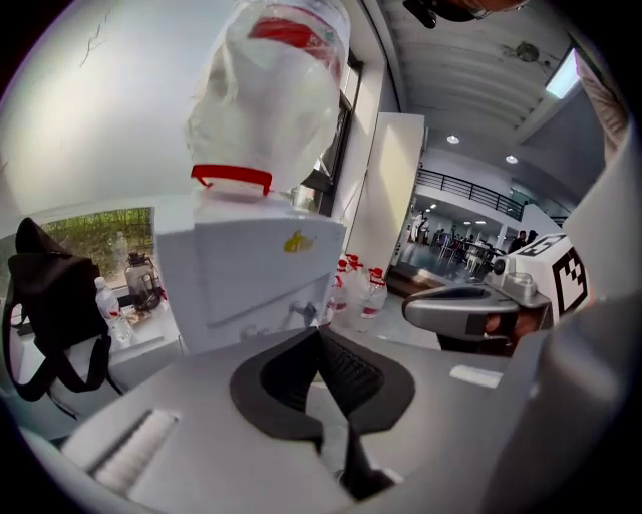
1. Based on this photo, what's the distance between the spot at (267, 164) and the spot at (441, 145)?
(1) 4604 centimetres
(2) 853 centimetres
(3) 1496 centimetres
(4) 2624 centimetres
2
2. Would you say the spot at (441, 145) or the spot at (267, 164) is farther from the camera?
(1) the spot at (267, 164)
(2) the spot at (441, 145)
2
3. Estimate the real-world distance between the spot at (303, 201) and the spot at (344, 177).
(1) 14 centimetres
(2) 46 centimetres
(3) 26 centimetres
2
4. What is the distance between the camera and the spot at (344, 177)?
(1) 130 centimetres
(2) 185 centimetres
1
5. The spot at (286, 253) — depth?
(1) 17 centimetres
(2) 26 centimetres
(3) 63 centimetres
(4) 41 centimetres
1
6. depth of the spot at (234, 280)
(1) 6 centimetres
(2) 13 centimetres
2
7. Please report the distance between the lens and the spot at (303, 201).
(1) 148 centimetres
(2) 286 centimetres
1
